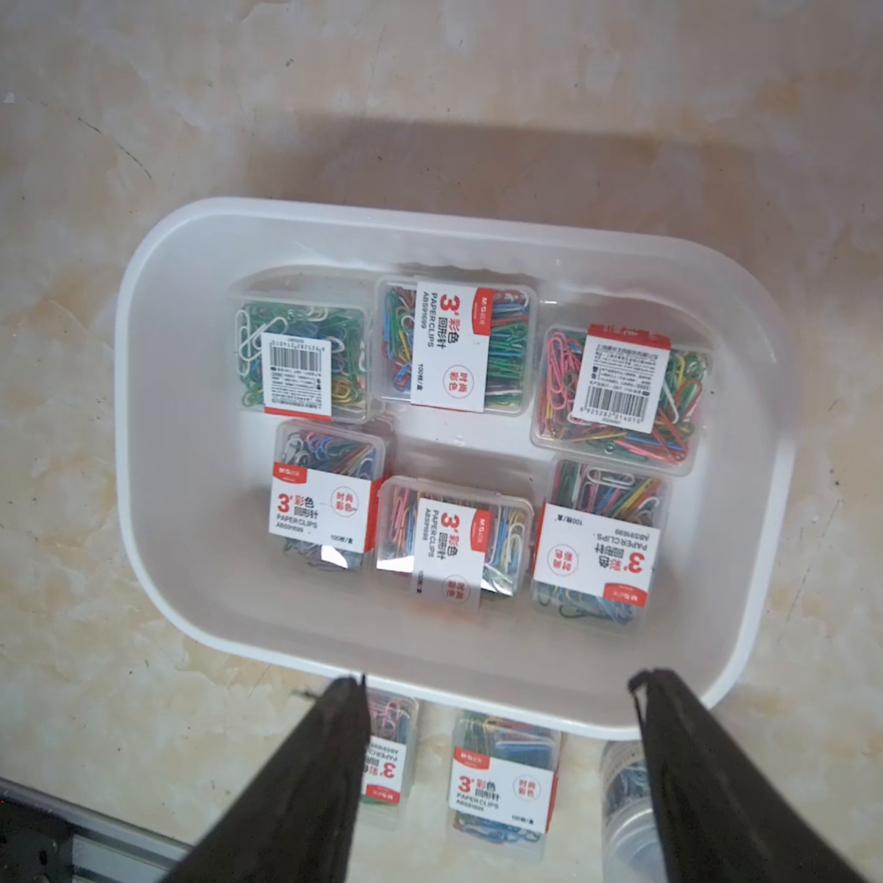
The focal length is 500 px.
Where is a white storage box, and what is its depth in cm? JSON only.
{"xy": [505, 660], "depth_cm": 21.3}
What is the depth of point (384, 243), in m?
0.19
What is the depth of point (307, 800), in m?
0.07
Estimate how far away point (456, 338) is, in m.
0.21
